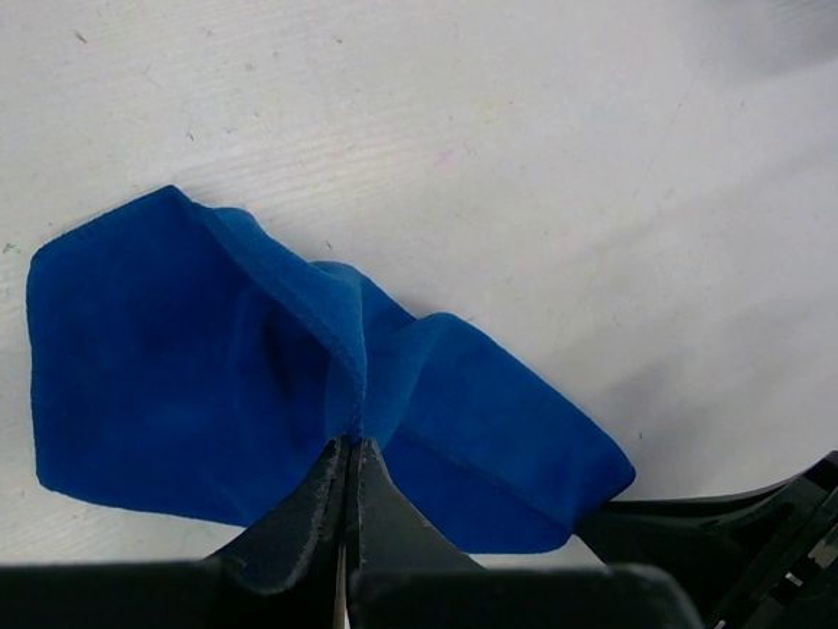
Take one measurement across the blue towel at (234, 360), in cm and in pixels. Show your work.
Physical span: about 27.4 cm
Edges: (29, 330), (580, 411)
Span in pixels = sqrt((580 - 29)^2 + (411 - 330)^2) = 557 px
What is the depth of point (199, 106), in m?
0.24
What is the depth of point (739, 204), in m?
0.35
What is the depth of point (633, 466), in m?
0.34
